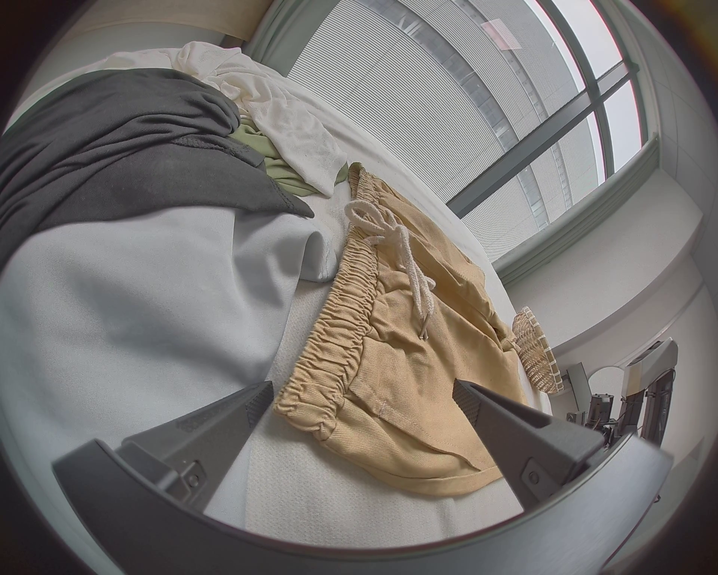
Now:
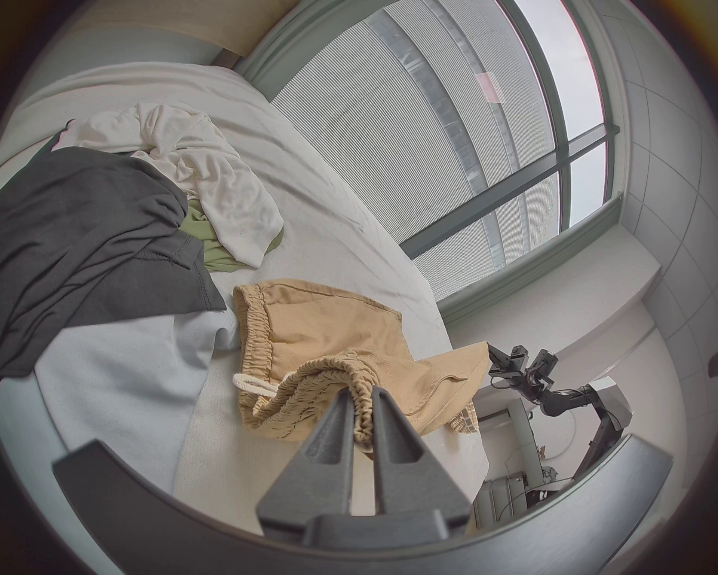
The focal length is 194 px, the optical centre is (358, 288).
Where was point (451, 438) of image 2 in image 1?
[535, 401]
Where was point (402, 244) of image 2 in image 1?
[446, 204]
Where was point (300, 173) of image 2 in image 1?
[340, 126]
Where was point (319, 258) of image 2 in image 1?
hidden
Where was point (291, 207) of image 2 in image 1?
[344, 149]
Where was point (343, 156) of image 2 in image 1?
[373, 117]
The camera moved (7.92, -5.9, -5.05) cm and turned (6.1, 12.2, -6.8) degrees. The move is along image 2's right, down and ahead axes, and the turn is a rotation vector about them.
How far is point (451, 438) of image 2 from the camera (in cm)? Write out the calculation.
Match in image 1: (535, 401)
Lens distortion: too large to triangulate
Depth ≈ 48.2 cm
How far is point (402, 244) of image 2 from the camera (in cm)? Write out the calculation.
Match in image 1: (446, 204)
Lens distortion: too large to triangulate
Depth ≈ 150.7 cm
